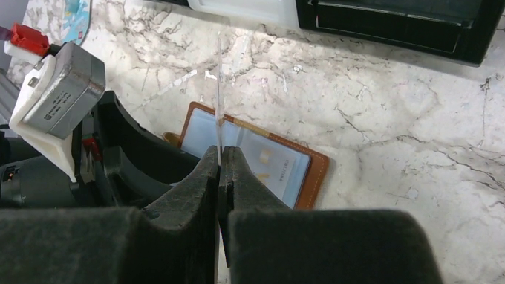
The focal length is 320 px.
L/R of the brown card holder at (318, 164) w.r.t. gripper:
right
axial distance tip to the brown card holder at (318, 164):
48 mm
